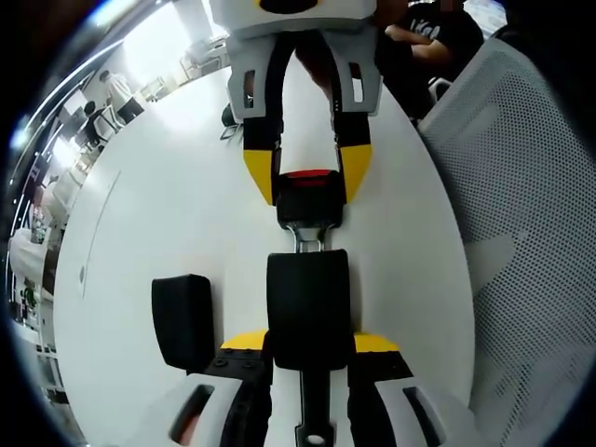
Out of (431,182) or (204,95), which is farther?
(204,95)

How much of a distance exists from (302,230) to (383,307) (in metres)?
0.082

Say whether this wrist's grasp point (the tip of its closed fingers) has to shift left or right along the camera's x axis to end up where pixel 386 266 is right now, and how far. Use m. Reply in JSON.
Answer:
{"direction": "right", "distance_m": 0.055}

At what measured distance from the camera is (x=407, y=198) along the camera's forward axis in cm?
15.5

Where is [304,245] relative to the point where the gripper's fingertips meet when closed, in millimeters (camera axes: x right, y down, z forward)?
(-6, -52, 34)

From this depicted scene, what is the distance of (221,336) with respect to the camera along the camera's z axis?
5.13 inches

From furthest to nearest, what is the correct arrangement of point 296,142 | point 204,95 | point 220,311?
point 204,95, point 296,142, point 220,311

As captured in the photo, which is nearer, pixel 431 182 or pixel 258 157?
pixel 258 157

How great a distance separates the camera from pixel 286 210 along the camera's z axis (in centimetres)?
14.3

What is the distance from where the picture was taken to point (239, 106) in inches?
4.15

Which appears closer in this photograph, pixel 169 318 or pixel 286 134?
pixel 169 318

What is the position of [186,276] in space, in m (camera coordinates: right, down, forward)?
(-0.088, 0.028, 0.123)

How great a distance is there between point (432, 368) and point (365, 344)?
0.081 metres

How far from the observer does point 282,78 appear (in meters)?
0.102

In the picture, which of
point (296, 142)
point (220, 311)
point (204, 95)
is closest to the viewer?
point (220, 311)

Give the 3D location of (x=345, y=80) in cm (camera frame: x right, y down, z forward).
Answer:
(2.3, -9.6, 9.1)

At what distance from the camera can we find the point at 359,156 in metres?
0.121

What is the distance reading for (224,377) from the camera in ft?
0.180

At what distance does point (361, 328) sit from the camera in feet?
0.403

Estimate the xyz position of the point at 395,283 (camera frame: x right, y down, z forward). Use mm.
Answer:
(64, 34, 131)

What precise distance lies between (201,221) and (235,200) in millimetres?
40

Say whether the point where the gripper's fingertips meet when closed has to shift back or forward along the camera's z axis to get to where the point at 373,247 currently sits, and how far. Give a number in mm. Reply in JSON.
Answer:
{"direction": "forward", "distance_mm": 28}

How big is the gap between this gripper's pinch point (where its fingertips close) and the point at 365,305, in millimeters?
40

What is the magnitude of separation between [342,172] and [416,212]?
2.94 inches

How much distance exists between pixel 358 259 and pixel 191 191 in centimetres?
18.9

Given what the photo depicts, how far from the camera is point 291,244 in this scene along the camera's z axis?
0.152 metres

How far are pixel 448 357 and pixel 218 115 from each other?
1.354ft
